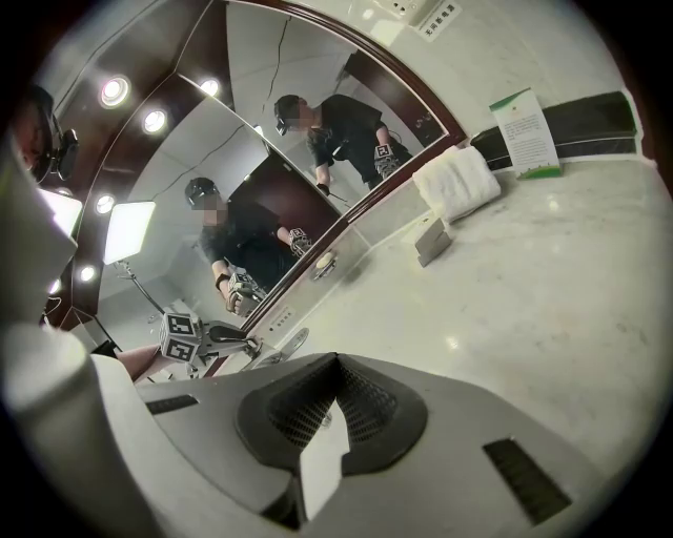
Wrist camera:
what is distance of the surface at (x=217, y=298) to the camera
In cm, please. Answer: 168.3 cm.
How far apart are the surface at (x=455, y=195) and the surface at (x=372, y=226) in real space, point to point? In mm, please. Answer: 241 mm.
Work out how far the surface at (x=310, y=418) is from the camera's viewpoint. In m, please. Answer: 0.073 m.
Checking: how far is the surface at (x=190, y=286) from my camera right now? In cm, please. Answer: 155.9 cm.
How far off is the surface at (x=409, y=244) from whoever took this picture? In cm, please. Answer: 24.0 cm.
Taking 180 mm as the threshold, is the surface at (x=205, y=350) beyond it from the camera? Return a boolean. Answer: True
